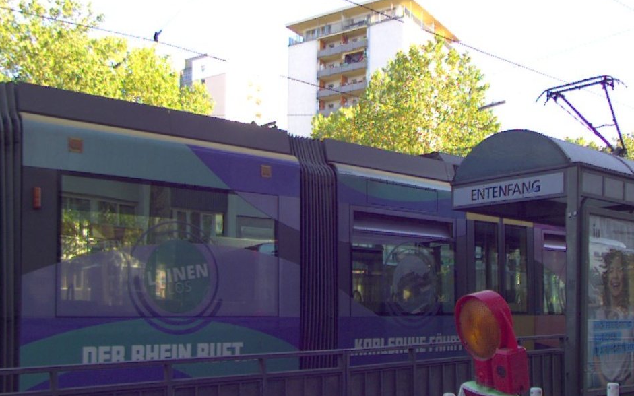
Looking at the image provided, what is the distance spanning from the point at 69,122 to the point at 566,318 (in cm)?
512

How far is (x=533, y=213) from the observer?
28.6ft

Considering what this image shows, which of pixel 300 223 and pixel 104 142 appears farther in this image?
pixel 300 223

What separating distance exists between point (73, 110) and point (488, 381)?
450 cm

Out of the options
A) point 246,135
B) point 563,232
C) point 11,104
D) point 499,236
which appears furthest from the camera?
point 499,236

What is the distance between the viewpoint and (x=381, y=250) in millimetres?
8104

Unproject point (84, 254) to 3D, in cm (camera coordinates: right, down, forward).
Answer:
(-210, 49, 591)

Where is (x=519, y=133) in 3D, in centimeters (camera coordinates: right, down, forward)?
(218, -65, 737)

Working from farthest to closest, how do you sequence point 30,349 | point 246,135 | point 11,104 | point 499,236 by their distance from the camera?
1. point 499,236
2. point 246,135
3. point 11,104
4. point 30,349

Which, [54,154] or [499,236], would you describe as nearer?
[54,154]

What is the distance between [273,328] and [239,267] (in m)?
0.77

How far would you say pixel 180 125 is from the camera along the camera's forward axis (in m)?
6.89

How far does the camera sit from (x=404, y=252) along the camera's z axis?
8527 mm

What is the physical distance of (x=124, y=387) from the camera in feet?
19.4

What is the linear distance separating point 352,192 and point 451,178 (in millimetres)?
1186

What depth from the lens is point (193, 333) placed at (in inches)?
254

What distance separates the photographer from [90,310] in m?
5.92

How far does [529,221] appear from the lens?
1011 cm

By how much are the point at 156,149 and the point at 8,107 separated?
1347 mm

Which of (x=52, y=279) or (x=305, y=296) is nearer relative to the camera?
(x=52, y=279)

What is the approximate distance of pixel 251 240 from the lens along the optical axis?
701 cm

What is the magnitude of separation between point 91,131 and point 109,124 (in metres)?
0.29

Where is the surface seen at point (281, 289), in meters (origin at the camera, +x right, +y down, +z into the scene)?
(-0.38, 0.96, 7.21)
